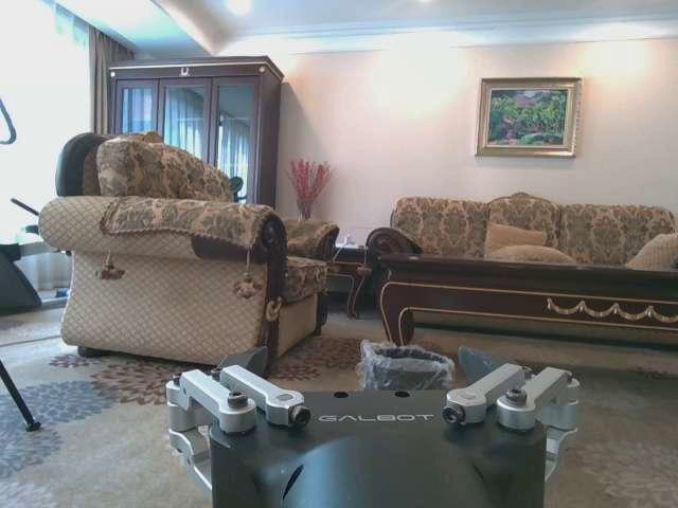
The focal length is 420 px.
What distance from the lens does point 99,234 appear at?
1488mm

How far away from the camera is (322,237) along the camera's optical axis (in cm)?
228.5

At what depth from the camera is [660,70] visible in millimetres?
3246

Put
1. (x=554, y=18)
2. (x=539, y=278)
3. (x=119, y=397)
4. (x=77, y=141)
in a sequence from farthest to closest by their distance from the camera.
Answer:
(x=554, y=18)
(x=77, y=141)
(x=539, y=278)
(x=119, y=397)

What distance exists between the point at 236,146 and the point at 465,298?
2690 millimetres

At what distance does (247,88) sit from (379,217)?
157.5 cm

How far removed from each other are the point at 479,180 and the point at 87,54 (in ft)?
11.92

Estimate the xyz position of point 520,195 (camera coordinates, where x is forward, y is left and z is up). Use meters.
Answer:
(3.351, -1.451, 0.521)

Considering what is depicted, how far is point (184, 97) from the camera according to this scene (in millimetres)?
3654

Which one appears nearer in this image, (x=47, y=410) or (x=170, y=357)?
(x=47, y=410)

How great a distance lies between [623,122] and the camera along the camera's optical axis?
10.832 ft

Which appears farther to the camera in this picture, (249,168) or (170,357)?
(249,168)

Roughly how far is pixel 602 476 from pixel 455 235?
2.38m

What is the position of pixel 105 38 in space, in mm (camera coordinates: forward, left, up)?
(3790, 2153, 2030)

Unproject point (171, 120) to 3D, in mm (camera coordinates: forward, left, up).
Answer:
(3702, 1509, 1247)

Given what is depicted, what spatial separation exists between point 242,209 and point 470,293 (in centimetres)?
87.8

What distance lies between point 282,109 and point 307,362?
2.76 metres

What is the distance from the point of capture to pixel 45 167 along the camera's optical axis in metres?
3.37

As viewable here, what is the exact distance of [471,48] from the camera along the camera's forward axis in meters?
3.53

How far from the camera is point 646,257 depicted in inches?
107.76

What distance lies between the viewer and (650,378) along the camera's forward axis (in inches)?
74.77

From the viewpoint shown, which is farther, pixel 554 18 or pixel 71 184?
pixel 554 18

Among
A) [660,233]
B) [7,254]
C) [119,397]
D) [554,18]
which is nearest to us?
[119,397]
